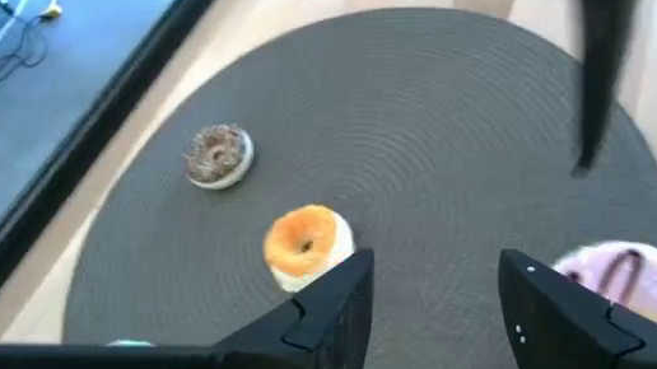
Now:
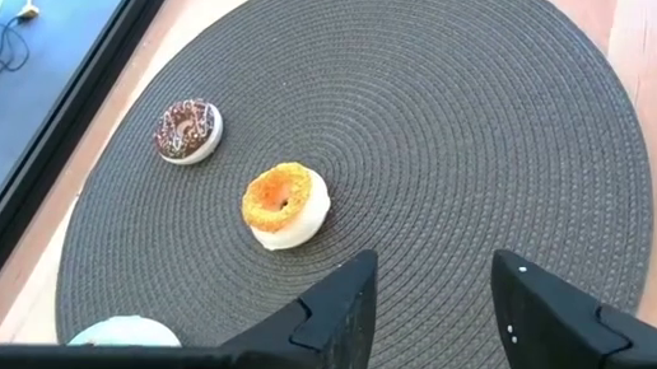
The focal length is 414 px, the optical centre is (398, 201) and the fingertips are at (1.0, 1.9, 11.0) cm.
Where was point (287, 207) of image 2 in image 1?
[310, 252]
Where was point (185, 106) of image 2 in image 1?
[218, 131]
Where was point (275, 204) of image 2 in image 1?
[298, 246]
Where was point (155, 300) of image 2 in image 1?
[167, 325]
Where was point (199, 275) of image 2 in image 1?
[213, 305]
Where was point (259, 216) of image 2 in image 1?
[280, 257]
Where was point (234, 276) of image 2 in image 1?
[249, 312]
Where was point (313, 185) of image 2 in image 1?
[338, 232]
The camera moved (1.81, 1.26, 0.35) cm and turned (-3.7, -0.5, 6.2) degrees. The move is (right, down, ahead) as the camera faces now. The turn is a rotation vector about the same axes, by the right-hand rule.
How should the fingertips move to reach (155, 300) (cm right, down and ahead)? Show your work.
Same point in image 1: (167, 325)
Lens distortion: small
Without the rotation = (167, 325) rotated by (3.7, 0.5, -6.2) degrees = (189, 319)
Shift in x = 189 − 155 = 34 px
Pixels from centre = 189 − 398 = -209 px
Depth = (focal length × move right − pixels from centre × move ahead) ÷ shift = (414 × 1.81 − (-209) × 0.35) ÷ 34 = (749.34 − (-73.15)) ÷ 34 = 822.49 ÷ 34 = 24.2 cm
Right of the camera = (x − centre x) × depth ÷ focal length = (155 − 398) × 24.2 ÷ 414 = -14.2 cm
Down from the camera = (y − centre y) × depth ÷ focal length = (300 − 201) × 24.2 ÷ 414 = 5.8 cm
Offset = (right, down, depth) − fingertips = (-14.2, 5.8, 24.2) − (1.0, 1.9, 11.0) = (-15.2, 3.9, 13.2) cm
Between the fingers? no
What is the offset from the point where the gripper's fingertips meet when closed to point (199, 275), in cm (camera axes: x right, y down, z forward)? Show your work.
Same point in image 1: (213, 305)
Lens distortion: small
Without the rotation = (213, 305) rotated by (3.7, 0.5, -6.2) degrees = (231, 295)
Shift in x = 231 − 199 = 32 px
Pixels from centre = 231 − 398 = -167 px
Depth = (focal length × move right − pixels from centre × move ahead) ÷ shift = (414 × 1.81 − (-167) × 0.35) ÷ 32 = (749.34 − (-58.45)) ÷ 32 = 807.79 ÷ 32 = 25.2 cm
Right of the camera = (x − centre x) × depth ÷ focal length = (199 − 398) × 25.2 ÷ 414 = -12.1 cm
Down from the camera = (y − centre y) × depth ÷ focal length = (275 − 201) × 25.2 ÷ 414 = 4.5 cm
Offset = (right, down, depth) − fingertips = (-12.1, 4.5, 25.2) − (1.0, 1.9, 11.0) = (-13.1, 2.6, 14.2) cm
Between the fingers? no
